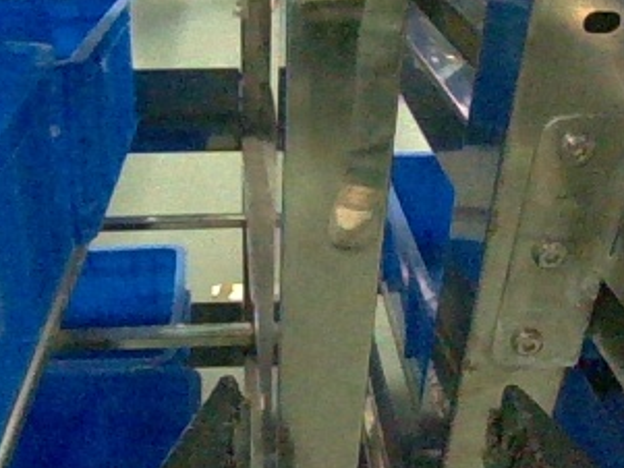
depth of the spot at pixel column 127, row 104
866 mm
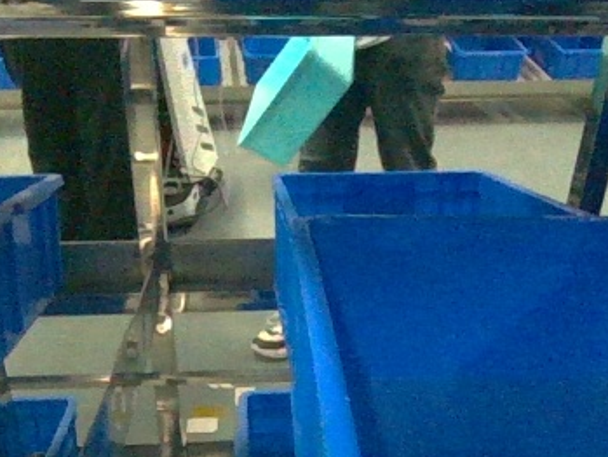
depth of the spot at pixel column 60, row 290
985 mm
